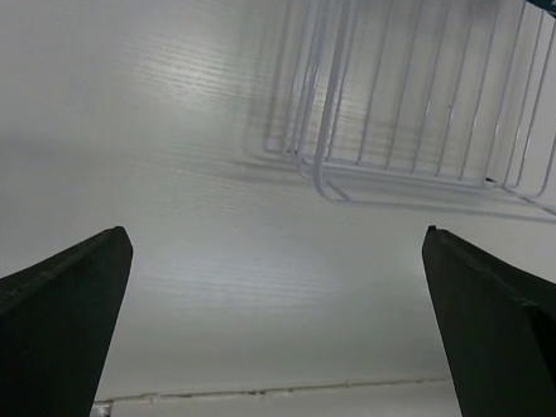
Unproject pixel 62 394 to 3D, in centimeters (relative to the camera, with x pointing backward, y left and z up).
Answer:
(-11.0, 4.6, -4.0)

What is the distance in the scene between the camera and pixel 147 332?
1.335 ft

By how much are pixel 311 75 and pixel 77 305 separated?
32.9cm

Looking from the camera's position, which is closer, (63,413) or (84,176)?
(63,413)

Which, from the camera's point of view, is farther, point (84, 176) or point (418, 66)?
point (418, 66)

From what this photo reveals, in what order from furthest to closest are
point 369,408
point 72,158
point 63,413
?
1. point 369,408
2. point 72,158
3. point 63,413

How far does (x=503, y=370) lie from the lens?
0.09 metres

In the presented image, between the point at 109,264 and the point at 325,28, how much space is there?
326 mm

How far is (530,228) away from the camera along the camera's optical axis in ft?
1.84

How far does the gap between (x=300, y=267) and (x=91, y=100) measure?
8.75 inches

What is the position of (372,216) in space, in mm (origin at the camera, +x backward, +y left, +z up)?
(-465, -89, -7)

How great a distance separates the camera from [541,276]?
0.59m

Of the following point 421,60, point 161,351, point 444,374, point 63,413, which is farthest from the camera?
point 444,374

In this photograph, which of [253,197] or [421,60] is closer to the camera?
[253,197]

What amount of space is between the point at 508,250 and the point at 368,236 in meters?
0.20

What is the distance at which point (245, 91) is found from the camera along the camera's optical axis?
0.39 meters

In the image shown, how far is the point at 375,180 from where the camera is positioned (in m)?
0.46

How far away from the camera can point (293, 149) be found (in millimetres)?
417

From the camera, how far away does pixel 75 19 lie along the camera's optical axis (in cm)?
33.2

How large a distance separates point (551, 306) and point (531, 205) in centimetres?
52.6

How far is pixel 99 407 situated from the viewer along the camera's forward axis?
40.0 centimetres

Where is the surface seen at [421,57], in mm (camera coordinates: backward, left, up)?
(-449, -134, 141)

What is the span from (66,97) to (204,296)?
0.19 metres
